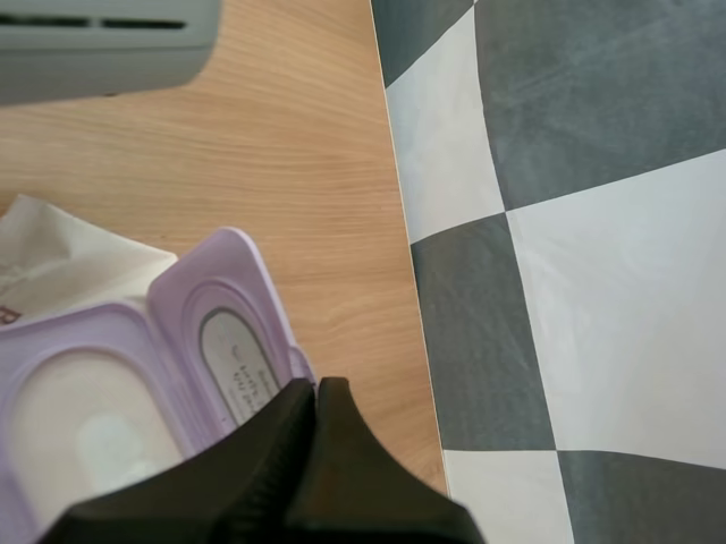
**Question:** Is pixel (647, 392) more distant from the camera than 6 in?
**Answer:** yes

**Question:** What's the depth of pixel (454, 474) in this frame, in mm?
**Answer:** It's about 289 mm away.

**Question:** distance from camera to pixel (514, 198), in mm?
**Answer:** Depth: 292 mm.

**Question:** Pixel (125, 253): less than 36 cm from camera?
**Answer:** yes

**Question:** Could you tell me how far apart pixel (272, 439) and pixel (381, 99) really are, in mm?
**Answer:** Approximately 273 mm.

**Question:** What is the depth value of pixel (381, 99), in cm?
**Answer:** About 30.2 cm from the camera.

